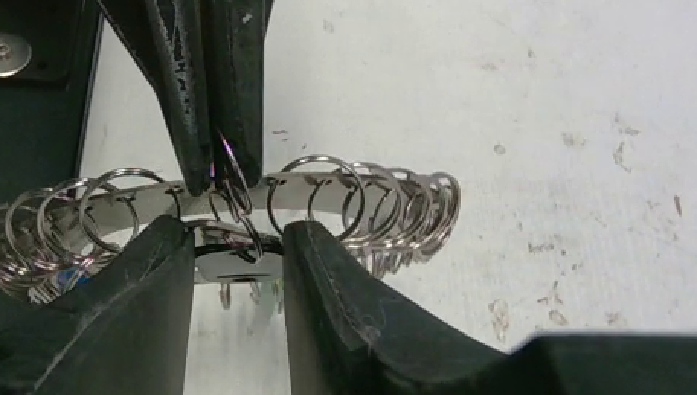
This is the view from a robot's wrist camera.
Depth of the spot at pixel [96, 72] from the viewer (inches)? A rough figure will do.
14
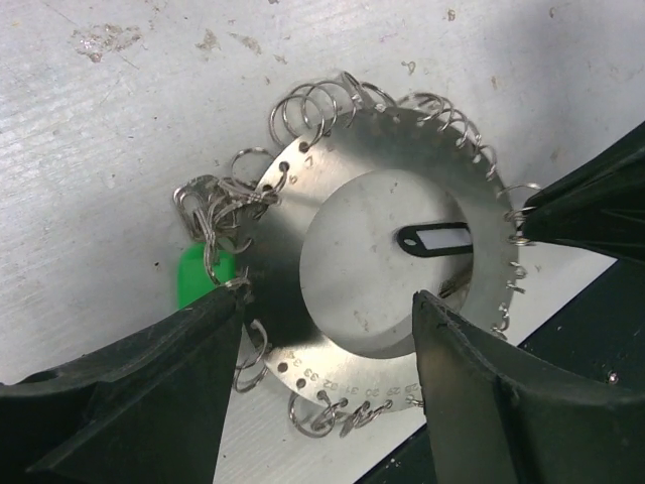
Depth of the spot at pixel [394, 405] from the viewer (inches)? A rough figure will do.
8
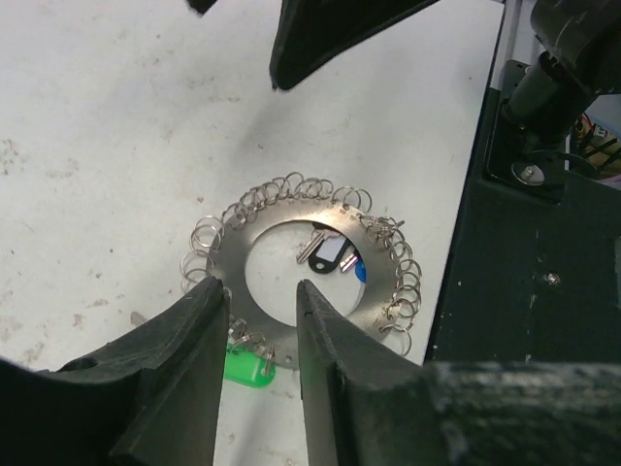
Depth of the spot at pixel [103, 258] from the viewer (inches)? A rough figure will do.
11
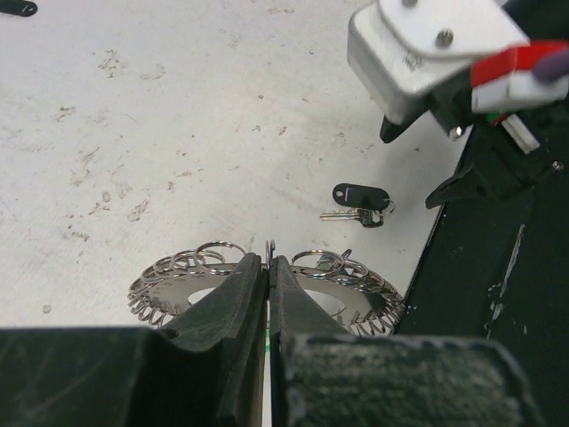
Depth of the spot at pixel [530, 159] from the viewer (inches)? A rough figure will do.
8
